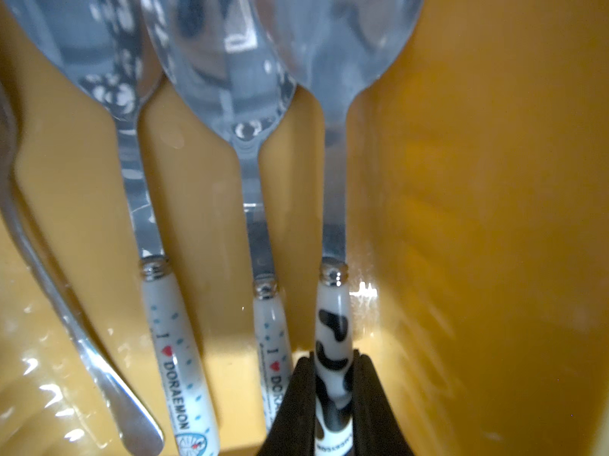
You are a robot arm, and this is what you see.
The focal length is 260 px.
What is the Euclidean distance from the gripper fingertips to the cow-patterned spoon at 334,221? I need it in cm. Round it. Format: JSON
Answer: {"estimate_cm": 5}
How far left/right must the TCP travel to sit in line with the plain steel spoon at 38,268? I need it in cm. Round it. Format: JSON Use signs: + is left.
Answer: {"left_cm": 9}
